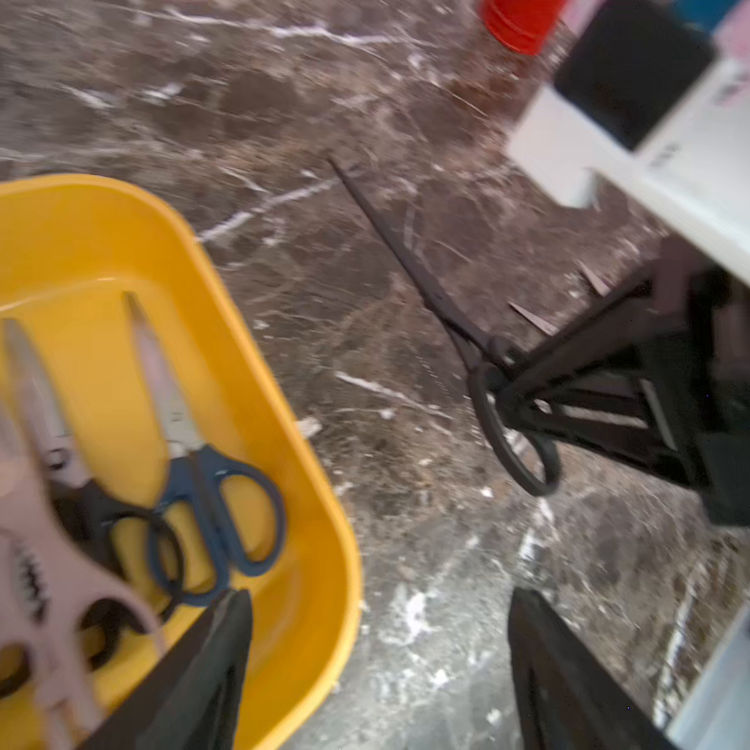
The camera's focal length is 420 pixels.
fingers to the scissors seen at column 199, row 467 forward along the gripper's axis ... 11.4 cm.
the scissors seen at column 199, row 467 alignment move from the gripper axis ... Left 9.5 cm and down 5.3 cm.
